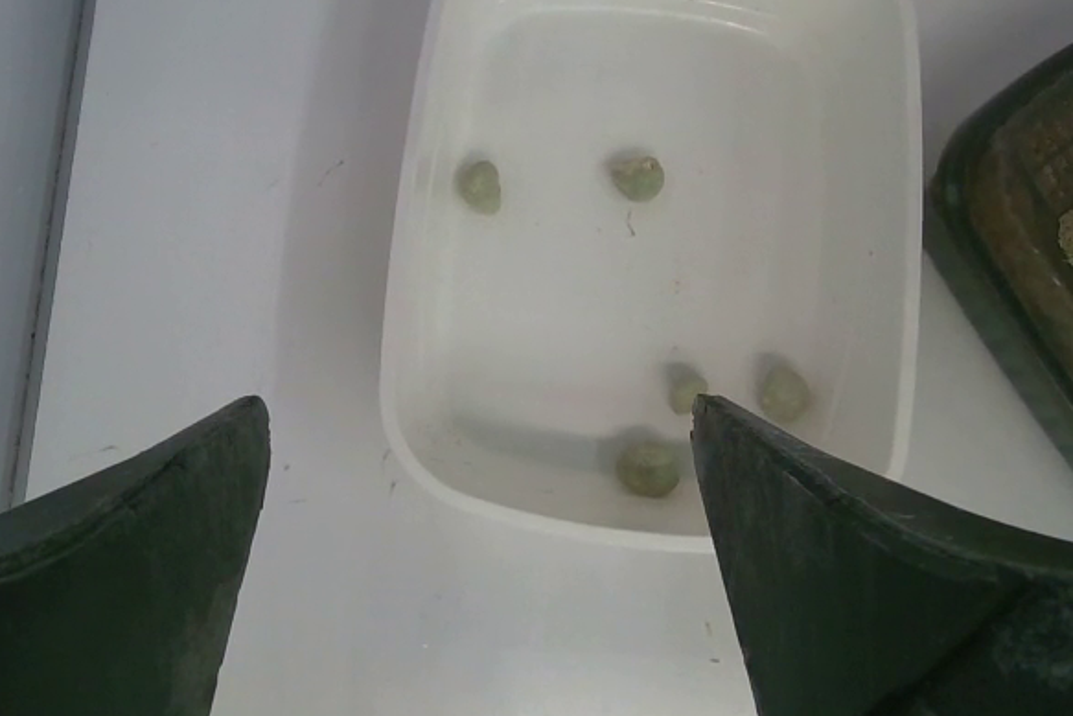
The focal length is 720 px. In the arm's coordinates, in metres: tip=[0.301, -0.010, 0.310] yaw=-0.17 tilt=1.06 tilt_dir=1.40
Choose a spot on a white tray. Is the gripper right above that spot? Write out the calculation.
White tray: at (731, 43)
Going straight down, the gripper lands at: (488, 445)
Error right in the image ≈ 0.167 m
Error up in the image ≈ 0.265 m
Image right, in the arm's axes = (cos(yaw), sin(yaw)) = (cos(-0.17), sin(-0.17)) = (0.986, -0.169)
Image up, in the arm's axes = (-sin(yaw), cos(yaw)) = (0.169, 0.986)
Move = error right × image right + error up × image up = 0.167 × (0.986, -0.169) + 0.265 × (0.169, 0.986) = (0.209, 0.233) m
New position = tip + move = (0.301, -0.010) + (0.209, 0.233) = (0.510, 0.223) m
Length of the move = √(0.209² + 0.233²) = 0.313 m
Lined up (within 0.02 m)? 0.313 ≥ 0.02, so no
